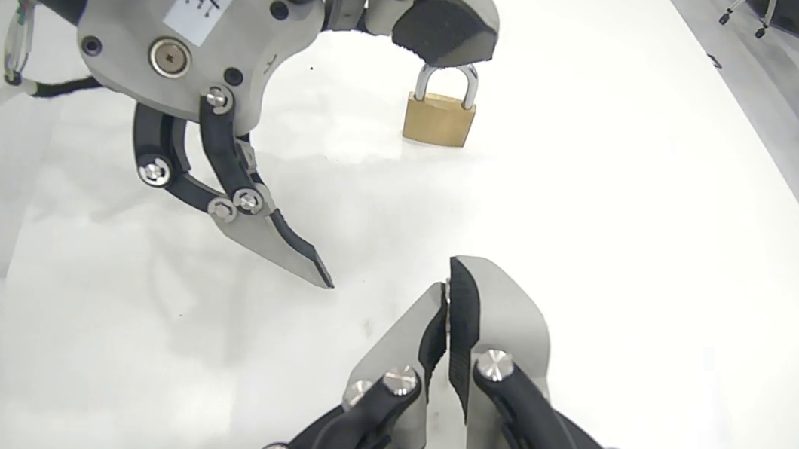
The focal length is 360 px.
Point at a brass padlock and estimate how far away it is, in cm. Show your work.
Position in the image: (441, 120)
Edge pixels: (409, 97), (476, 108)
Apparent size = √((476 − 409)² + (108 − 97)²) = 68 px
Actual size ≈ 4.4 cm
Distance from the camera = focal length × actual size / apparent size = 360 × 4.4 / 68 = 23.3 cm
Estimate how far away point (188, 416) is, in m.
0.154
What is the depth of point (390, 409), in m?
0.084
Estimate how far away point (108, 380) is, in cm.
15.3
